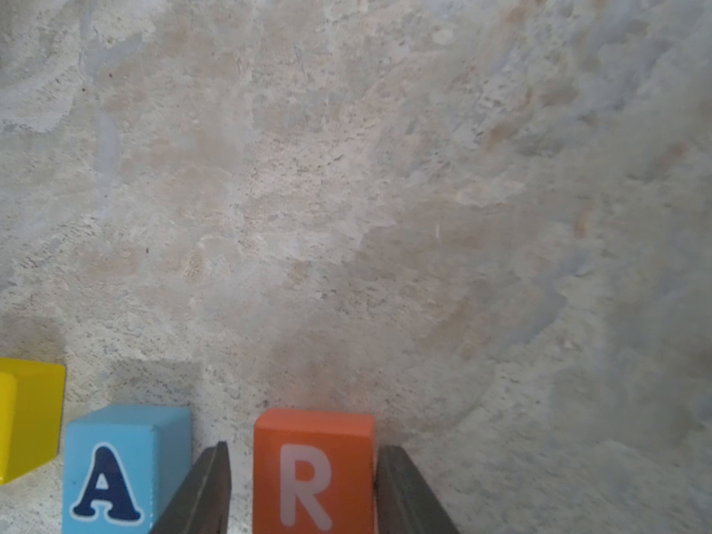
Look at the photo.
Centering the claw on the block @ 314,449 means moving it 0 centimeters right and 1 centimeter up.
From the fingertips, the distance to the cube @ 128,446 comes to 5 centimeters.
